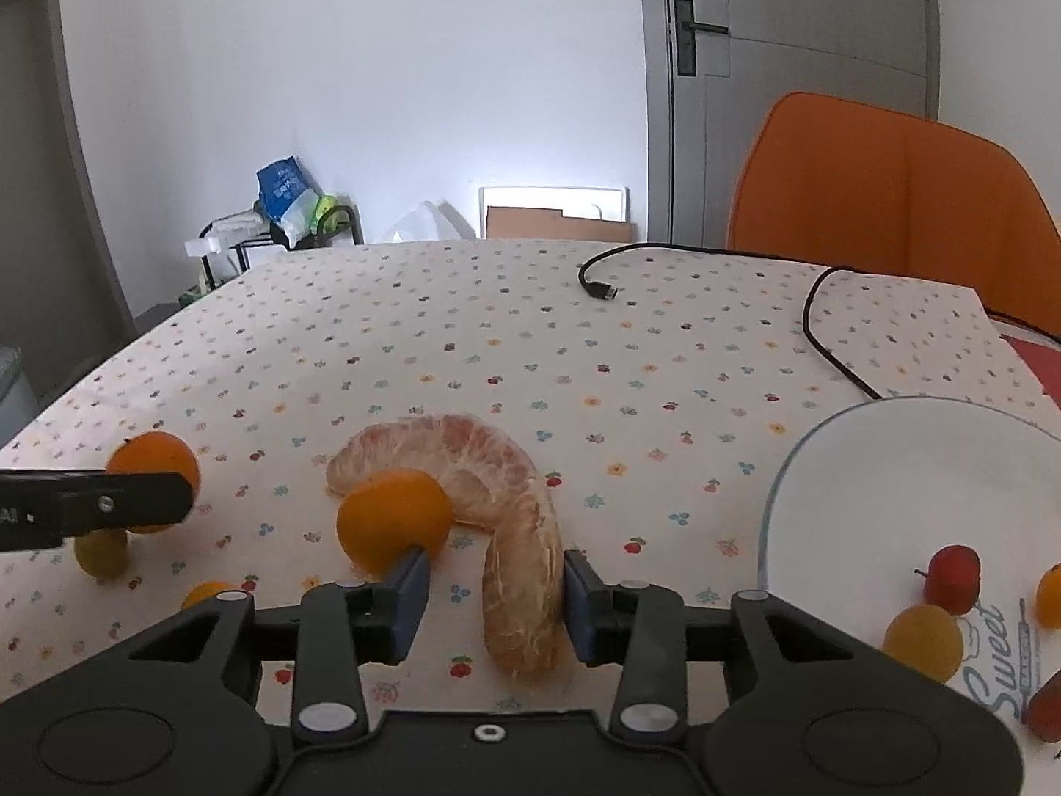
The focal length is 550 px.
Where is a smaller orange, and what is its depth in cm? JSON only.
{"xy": [394, 521], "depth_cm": 16.8}
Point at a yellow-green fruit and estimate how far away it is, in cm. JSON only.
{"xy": [102, 552], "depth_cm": 18.0}
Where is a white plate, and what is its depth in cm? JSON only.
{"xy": [915, 473], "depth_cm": 16.4}
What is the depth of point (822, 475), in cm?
15.7
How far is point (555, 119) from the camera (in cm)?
140.6
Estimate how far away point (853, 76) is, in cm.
100.7
